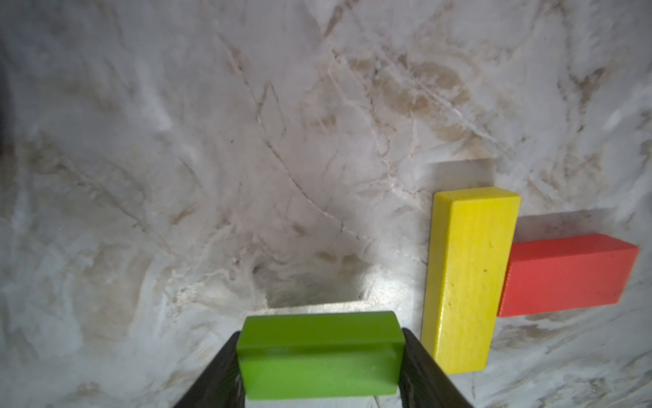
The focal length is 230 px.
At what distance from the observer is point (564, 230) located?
11.3cm

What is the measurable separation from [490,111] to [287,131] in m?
0.08

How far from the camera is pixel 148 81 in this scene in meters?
0.08

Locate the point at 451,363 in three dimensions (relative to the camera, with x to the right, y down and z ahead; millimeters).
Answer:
(66, 72, 116)

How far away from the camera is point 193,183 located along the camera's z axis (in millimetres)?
93

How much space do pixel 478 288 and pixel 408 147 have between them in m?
0.07

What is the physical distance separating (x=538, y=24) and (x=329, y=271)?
12.2cm

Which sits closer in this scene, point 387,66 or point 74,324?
point 387,66

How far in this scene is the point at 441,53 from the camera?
0.280ft

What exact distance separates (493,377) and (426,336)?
0.07 metres

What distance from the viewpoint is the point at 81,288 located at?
10.4cm

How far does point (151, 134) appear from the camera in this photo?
8.7 centimetres

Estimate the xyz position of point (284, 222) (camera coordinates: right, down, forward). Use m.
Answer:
(-0.016, 0.005, 0.101)

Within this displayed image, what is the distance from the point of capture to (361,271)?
0.11 metres

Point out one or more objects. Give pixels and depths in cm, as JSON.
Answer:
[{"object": "short green block", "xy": [319, 353], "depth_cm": 8.1}]

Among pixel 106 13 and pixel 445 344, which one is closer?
pixel 106 13

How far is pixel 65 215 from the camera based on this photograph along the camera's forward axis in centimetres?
9.4
